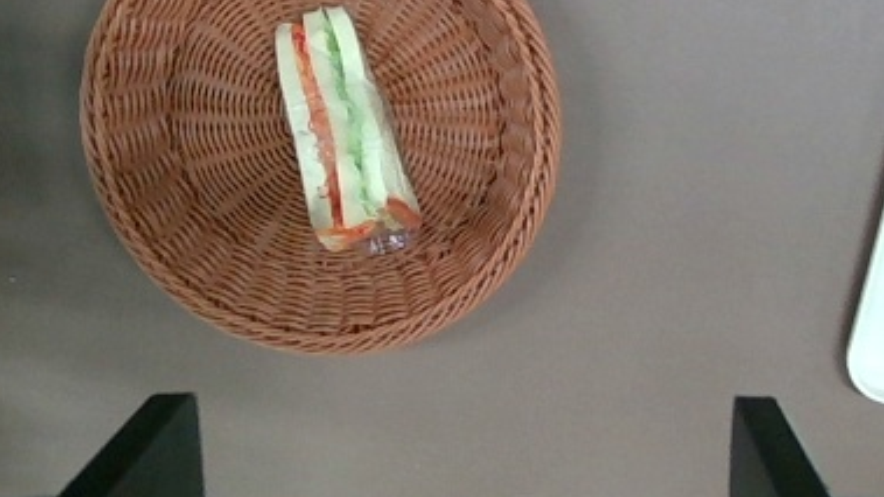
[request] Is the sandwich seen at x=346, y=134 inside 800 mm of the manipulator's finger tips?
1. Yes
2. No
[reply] 1. Yes
